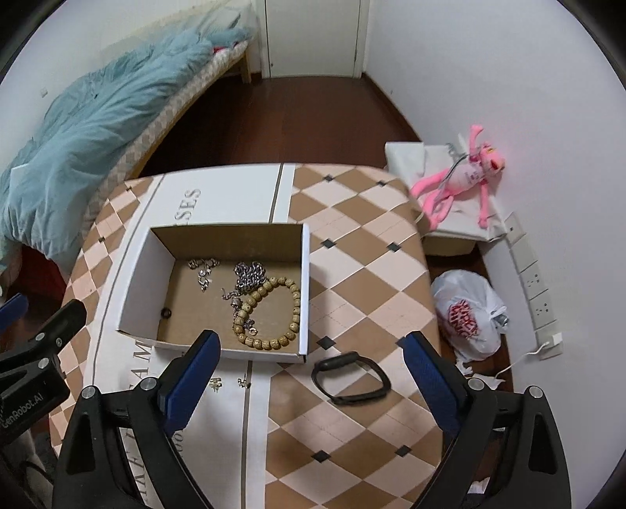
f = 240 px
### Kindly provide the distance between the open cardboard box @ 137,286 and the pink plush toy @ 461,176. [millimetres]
Around 850 millimeters.

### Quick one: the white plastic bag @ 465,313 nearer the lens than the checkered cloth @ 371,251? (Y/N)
N

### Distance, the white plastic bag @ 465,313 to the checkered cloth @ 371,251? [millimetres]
422 millimeters

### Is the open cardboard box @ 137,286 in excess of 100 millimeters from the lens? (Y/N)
Y

